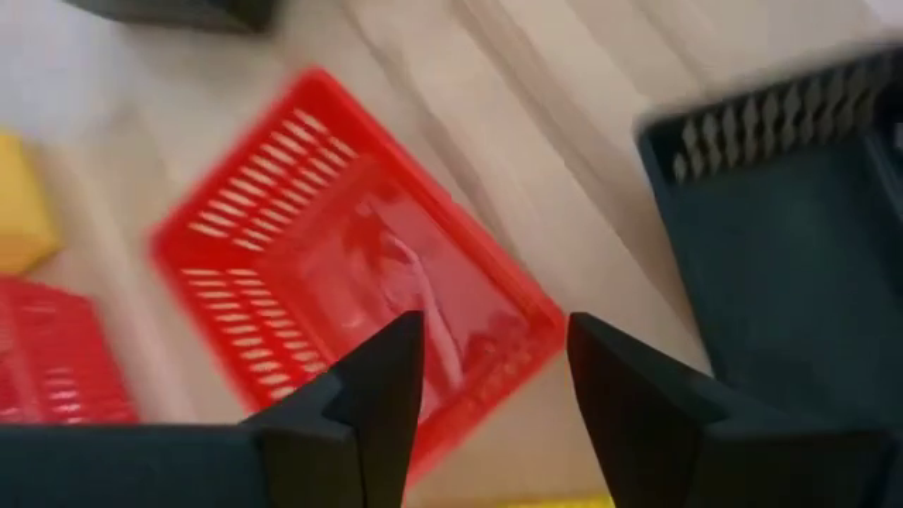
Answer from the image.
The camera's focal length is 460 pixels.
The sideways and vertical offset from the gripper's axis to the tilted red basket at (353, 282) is 2.4 in left and 1.3 in down.
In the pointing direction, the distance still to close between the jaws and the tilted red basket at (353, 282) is 4.4 in.
